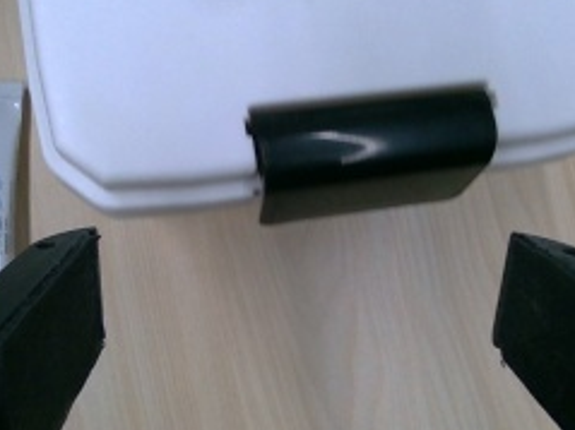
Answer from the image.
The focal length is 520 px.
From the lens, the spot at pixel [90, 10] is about 0.13 meters away.
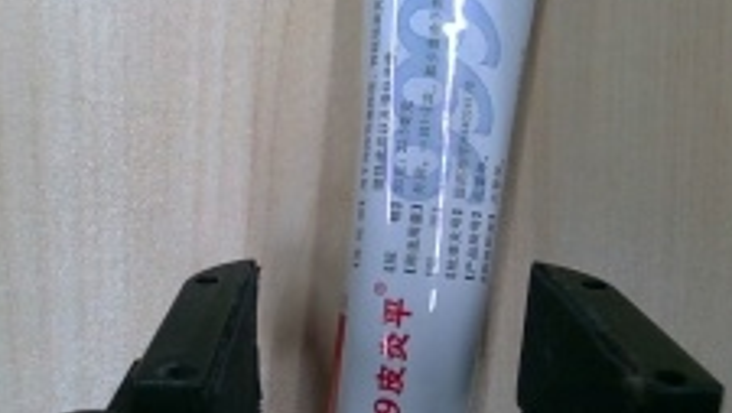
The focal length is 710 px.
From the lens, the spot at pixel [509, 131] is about 0.11 meters away.
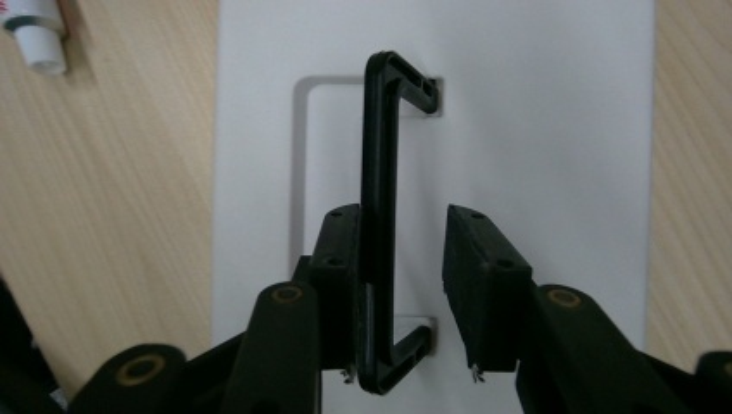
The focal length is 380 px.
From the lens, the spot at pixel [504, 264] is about 0.08 meters away.
